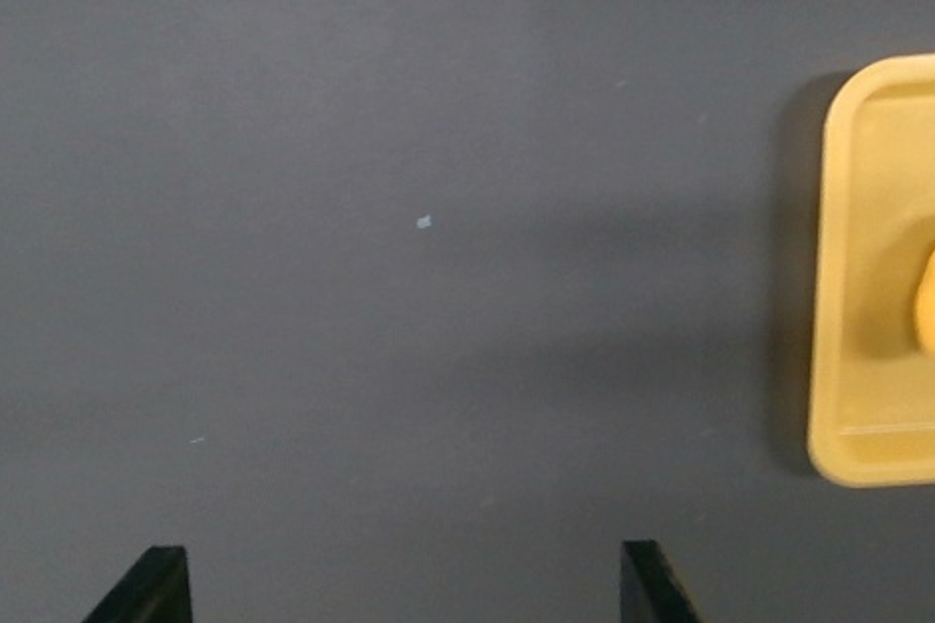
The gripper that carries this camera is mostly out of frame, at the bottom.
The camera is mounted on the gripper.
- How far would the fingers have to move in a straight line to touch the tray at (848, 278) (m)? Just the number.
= 0.410
